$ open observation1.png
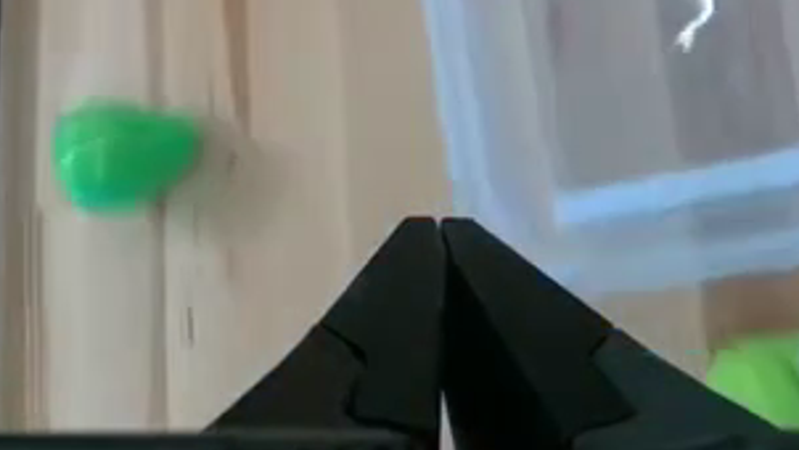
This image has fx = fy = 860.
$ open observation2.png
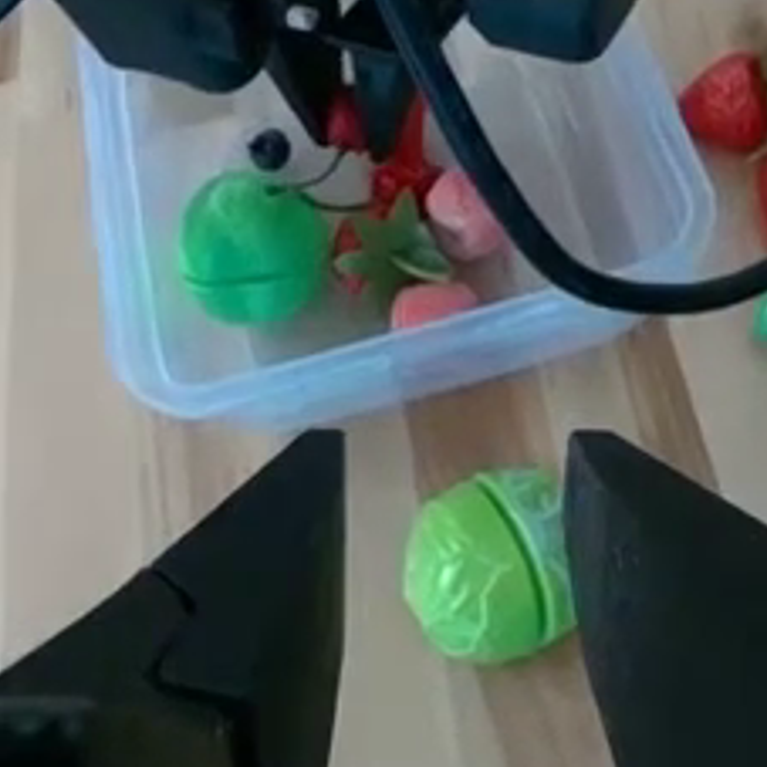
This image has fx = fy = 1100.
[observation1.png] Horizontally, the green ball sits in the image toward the left.
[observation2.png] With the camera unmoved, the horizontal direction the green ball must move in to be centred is right.
